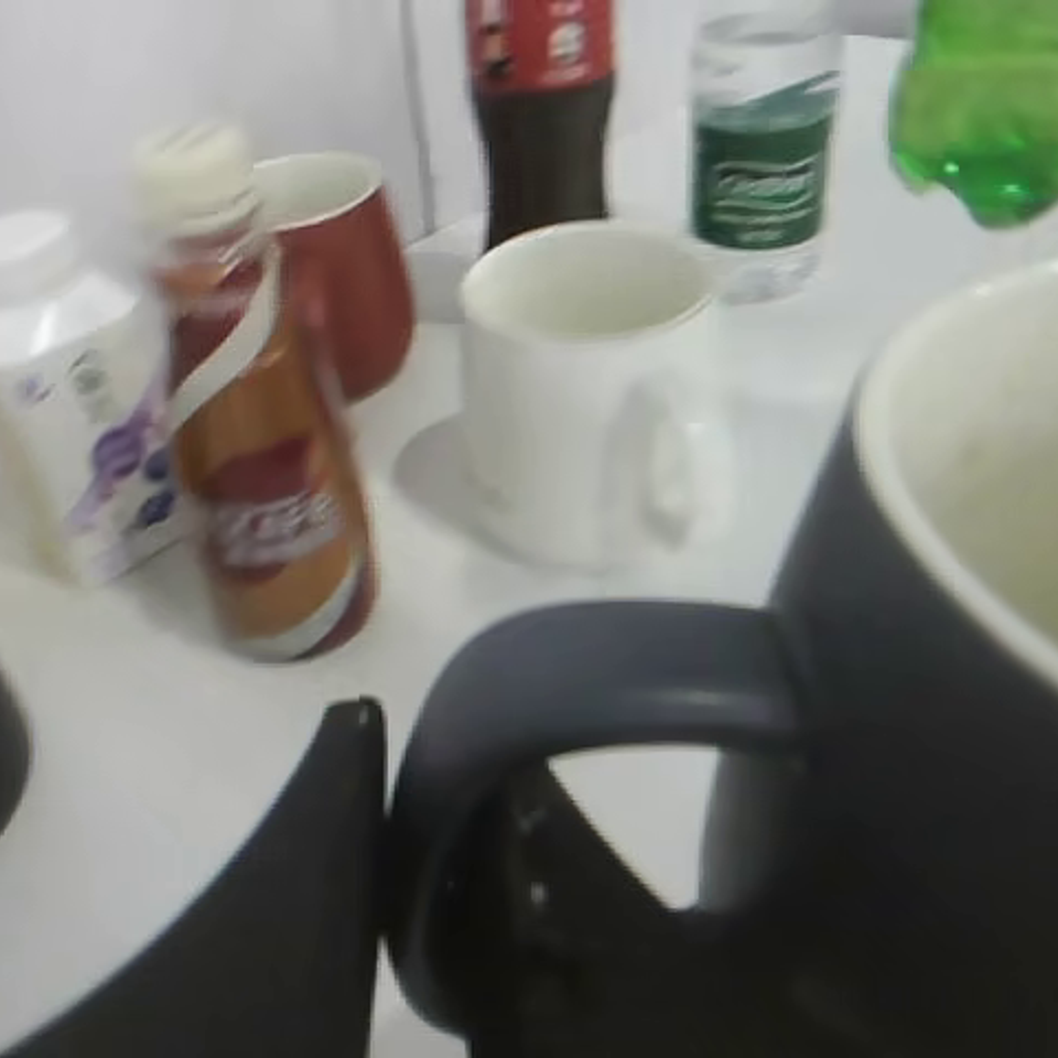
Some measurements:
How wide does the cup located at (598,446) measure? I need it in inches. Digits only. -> 3.2
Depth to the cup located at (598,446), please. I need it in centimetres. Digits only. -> 33.2
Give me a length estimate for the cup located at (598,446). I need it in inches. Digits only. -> 4.7
